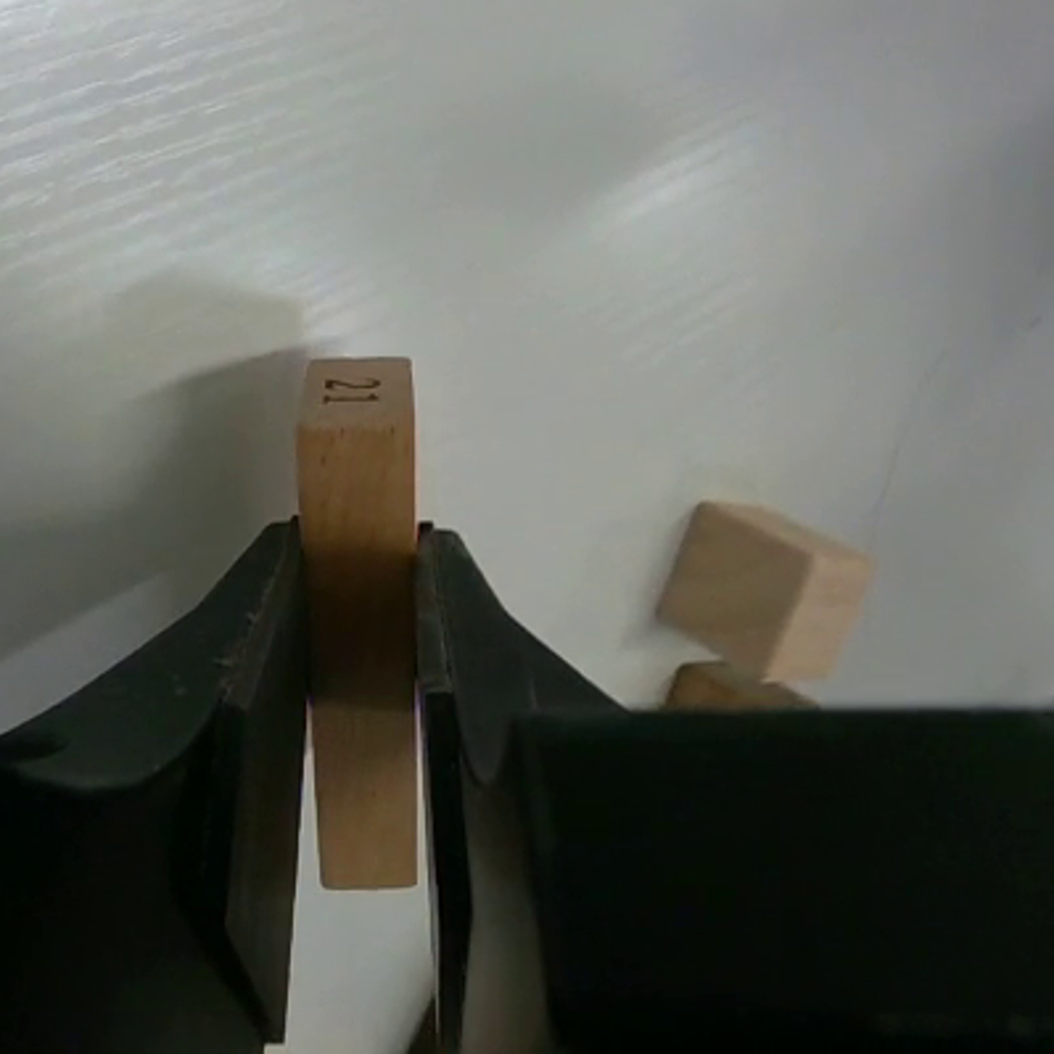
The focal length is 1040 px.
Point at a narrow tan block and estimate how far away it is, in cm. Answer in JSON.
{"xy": [764, 590], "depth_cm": 21.7}
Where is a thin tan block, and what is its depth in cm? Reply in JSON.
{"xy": [706, 685], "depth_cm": 24.7}
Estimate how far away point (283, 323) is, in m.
0.146
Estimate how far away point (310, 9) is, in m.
0.132
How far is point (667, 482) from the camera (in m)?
0.219
